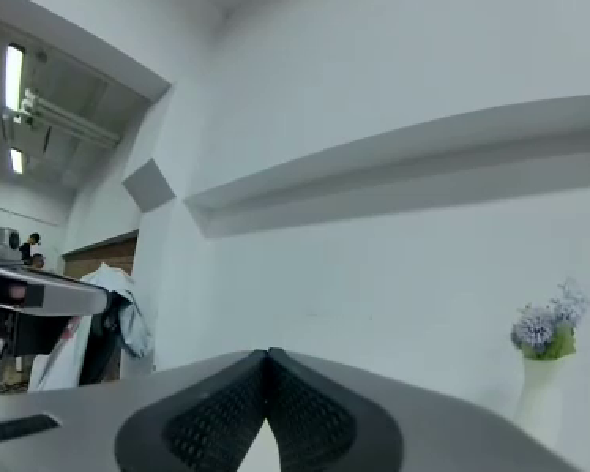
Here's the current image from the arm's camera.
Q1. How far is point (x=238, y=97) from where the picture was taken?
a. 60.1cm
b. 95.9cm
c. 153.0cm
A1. b.

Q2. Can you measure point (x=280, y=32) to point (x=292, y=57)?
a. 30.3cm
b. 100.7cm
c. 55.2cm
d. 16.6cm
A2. a.

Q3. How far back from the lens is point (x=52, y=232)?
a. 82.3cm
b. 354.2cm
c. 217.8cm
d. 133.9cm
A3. b.

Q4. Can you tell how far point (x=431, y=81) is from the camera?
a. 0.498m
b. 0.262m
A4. a.

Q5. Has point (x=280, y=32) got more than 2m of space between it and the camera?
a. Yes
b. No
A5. b.

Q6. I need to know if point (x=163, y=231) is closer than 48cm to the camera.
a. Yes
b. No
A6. b.

